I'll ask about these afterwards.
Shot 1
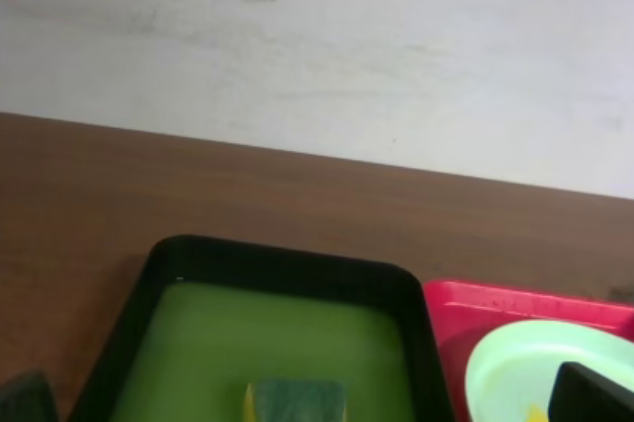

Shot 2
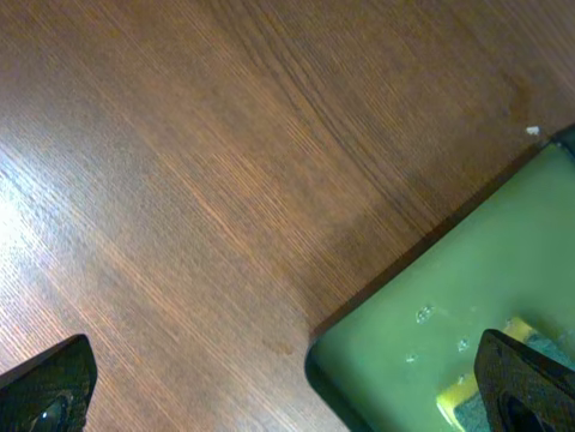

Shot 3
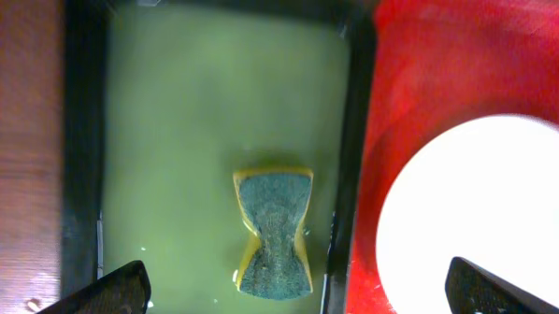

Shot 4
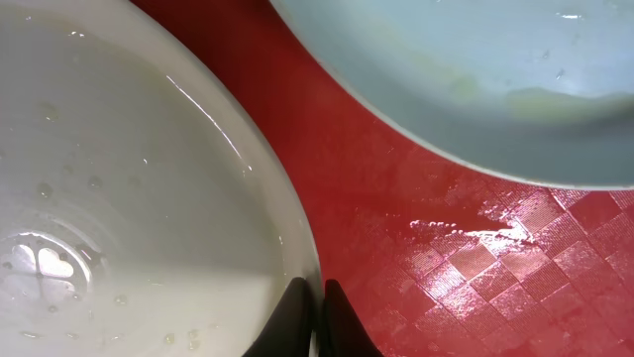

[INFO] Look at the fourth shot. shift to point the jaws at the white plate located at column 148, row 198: Left 49 mm; up 25 mm
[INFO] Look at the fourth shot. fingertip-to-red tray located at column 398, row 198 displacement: Right 26 mm; up 23 mm; forward 17 mm
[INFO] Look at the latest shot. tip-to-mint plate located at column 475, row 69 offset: Right 42 mm; up 62 mm; forward 16 mm
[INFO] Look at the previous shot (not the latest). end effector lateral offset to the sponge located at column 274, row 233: Left 18 mm
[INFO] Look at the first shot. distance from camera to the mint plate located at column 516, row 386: 333 mm
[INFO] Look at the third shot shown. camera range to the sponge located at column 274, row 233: 213 mm
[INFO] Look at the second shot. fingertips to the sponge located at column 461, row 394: 259 mm
